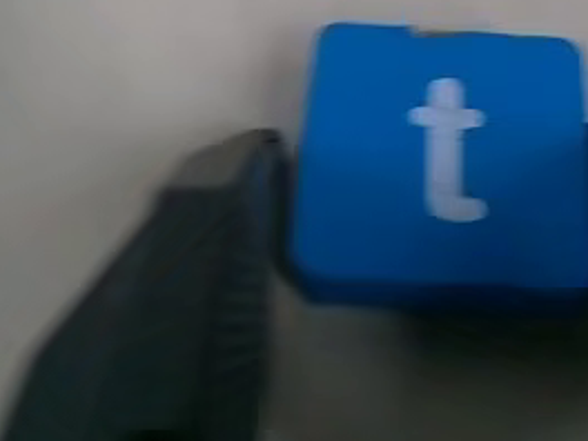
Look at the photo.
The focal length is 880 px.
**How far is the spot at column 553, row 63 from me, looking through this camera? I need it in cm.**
approximately 10.1 cm

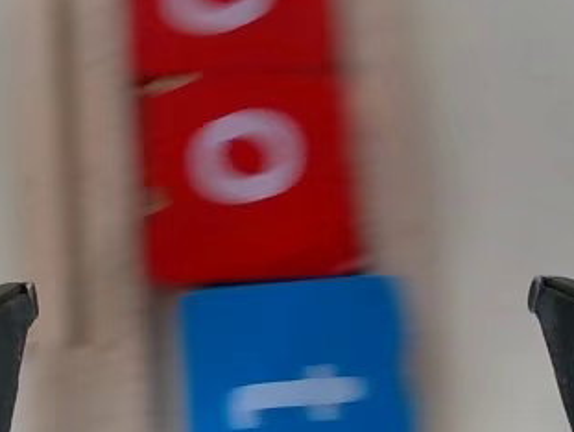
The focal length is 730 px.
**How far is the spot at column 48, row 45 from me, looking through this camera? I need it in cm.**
approximately 11.0 cm

